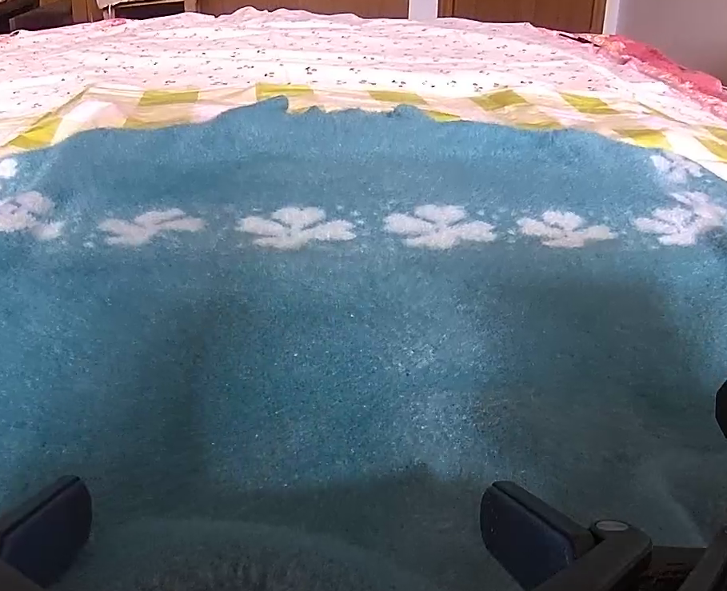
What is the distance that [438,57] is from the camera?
30.27 inches

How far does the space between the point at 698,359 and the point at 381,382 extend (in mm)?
140

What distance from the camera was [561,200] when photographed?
0.322 metres

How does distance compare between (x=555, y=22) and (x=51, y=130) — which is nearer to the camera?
(x=51, y=130)

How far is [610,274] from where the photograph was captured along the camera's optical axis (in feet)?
0.876

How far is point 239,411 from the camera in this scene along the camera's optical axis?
0.601 ft

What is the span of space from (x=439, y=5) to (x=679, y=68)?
187.7 cm

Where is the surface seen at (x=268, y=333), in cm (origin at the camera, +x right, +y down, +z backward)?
(-3.4, 1.4, -21.4)

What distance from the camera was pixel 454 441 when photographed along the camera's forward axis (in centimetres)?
18.1

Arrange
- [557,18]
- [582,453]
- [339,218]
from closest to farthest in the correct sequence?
[582,453] < [339,218] < [557,18]

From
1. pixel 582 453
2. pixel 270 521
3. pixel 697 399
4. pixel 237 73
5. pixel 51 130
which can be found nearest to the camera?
pixel 270 521

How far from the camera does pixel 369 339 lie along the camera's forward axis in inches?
8.52

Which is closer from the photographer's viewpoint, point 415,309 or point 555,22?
point 415,309

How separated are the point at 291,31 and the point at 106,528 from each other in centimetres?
90.6

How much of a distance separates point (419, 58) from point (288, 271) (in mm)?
604

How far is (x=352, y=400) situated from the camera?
0.192m

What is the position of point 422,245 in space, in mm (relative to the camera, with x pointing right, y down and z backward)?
(27, -23, -274)

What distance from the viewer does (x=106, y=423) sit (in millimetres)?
173

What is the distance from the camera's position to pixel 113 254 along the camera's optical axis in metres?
0.246

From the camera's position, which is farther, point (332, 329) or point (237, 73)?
point (237, 73)

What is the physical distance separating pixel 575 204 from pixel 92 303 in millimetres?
254

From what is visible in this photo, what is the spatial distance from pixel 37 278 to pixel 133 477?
4.53 inches

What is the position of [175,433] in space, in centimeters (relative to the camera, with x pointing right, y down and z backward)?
(-5.7, 4.2, -17.4)
